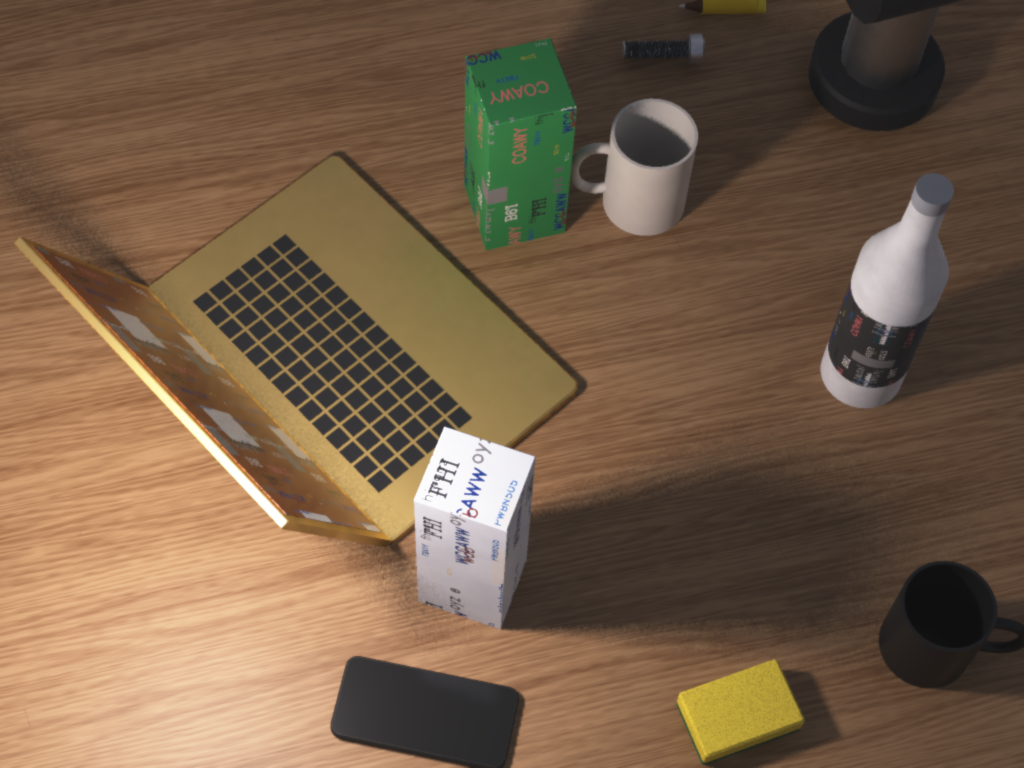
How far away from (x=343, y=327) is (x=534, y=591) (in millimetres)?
309

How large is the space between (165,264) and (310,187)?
0.16 metres

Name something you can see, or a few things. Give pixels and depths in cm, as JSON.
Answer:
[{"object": "box", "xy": [518, 142], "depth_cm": 165.8}, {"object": "mug", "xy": [945, 621], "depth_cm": 163.2}]

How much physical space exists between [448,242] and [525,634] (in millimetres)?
403

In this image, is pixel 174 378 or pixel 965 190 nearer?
pixel 174 378

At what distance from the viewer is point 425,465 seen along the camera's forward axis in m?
1.68

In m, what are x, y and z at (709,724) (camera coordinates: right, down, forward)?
(0.163, 0.281, 1.560)

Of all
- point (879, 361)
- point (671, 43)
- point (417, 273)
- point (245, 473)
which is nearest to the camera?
point (245, 473)

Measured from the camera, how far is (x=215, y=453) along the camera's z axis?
1.47 m

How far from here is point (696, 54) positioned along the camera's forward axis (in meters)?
1.89

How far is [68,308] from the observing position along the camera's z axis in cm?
175.8

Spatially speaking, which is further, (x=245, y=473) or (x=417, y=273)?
(x=417, y=273)

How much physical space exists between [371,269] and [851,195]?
47.5 centimetres

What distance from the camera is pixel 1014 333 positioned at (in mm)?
1775

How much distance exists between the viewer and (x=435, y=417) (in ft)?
5.58

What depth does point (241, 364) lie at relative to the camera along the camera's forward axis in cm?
172.2

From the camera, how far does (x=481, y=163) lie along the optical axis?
5.610 feet

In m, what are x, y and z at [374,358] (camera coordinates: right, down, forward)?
(-0.126, -0.023, 1.728)
